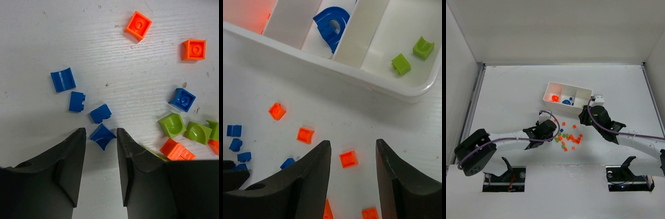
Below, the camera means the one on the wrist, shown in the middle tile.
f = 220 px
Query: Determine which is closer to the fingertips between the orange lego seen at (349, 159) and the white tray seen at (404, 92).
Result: white tray
